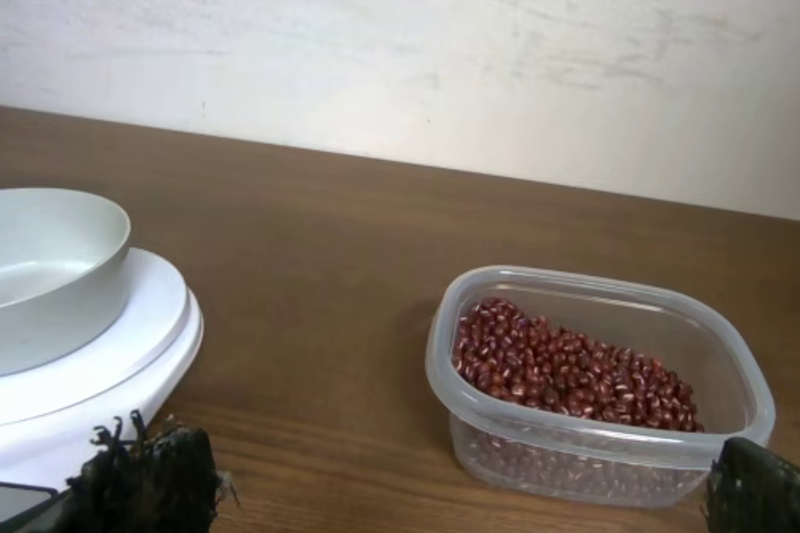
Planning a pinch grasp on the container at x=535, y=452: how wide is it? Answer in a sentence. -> That'd be about 15.3 centimeters.
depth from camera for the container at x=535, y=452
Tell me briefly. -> Close to 23.2 centimeters.
